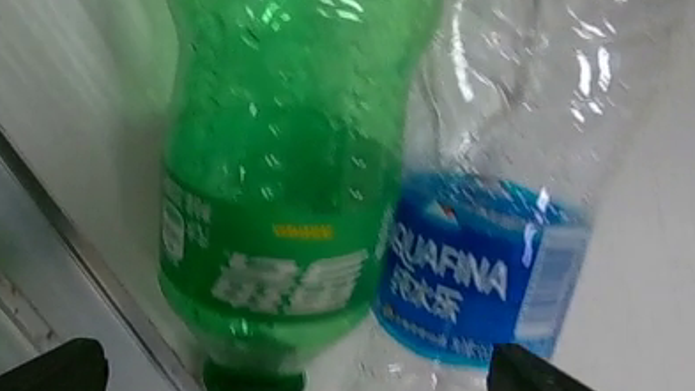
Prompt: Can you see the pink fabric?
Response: no

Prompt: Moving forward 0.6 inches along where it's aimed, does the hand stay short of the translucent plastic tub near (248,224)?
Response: can't see any translucent plastic tub

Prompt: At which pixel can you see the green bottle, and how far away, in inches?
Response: (287,167), 6 inches

